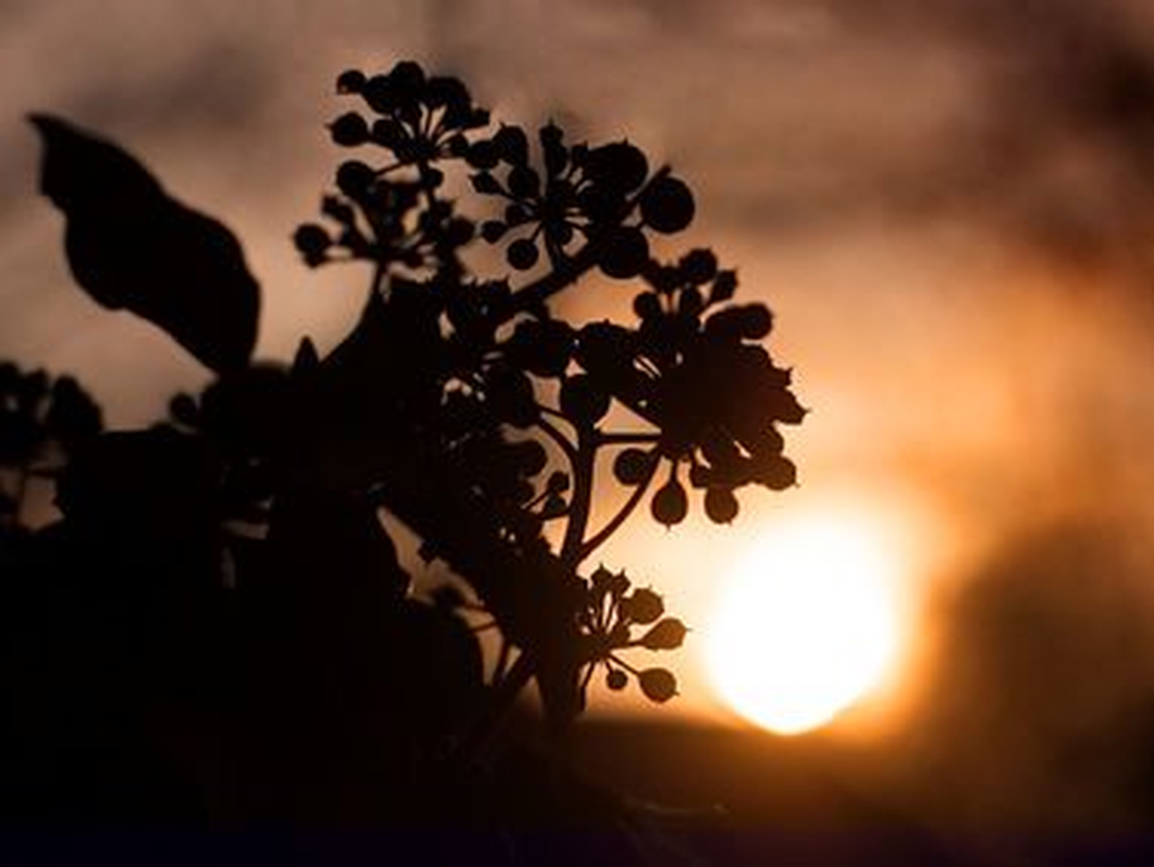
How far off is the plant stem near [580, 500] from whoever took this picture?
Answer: 443 mm
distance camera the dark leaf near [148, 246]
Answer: 400 mm
